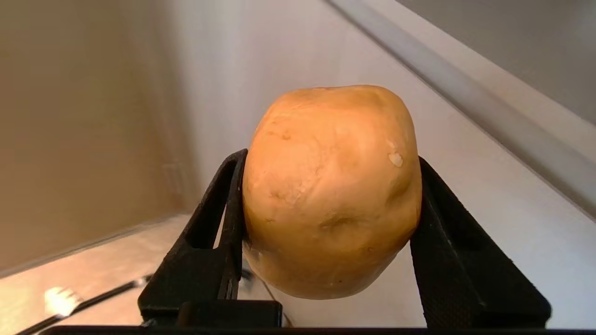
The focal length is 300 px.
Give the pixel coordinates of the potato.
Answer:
(330,190)

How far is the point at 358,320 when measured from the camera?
1.801 ft
